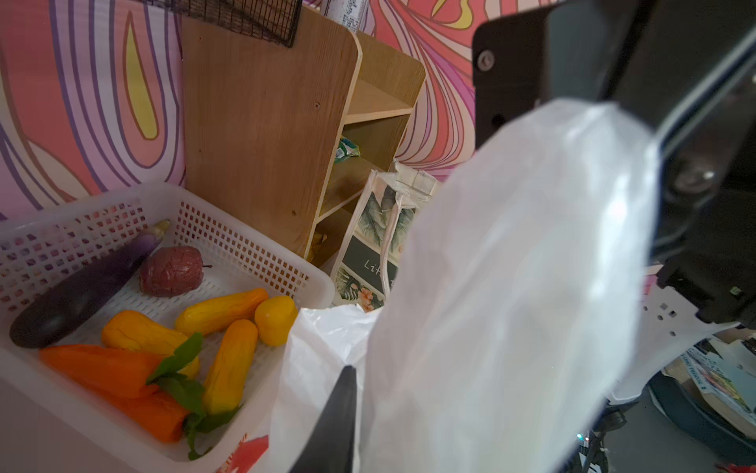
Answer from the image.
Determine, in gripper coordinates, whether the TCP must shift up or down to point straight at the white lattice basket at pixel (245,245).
down
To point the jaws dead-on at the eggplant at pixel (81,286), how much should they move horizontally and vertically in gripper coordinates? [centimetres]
left by 37 cm, down by 12 cm
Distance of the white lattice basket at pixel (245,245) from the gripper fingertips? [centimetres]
41 cm
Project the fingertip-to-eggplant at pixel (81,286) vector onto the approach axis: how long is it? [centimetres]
21 cm
